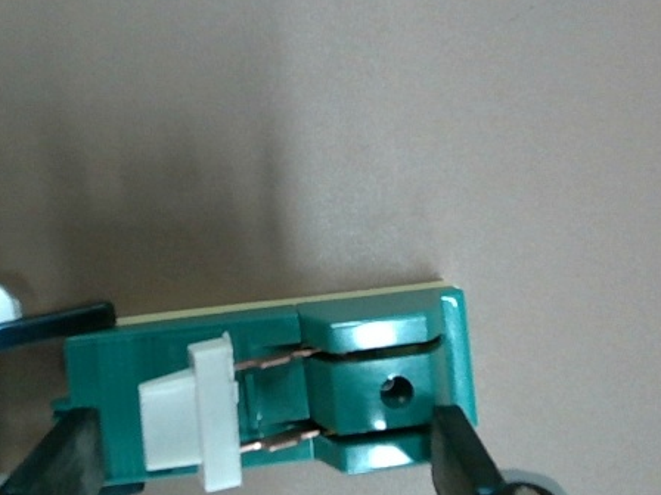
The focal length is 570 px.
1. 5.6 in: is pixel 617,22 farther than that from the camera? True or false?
true
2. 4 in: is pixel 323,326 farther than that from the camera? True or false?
true
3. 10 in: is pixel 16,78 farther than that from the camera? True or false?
false
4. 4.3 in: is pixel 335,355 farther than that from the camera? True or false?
true
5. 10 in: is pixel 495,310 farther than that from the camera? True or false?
false
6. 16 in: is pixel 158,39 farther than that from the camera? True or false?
false
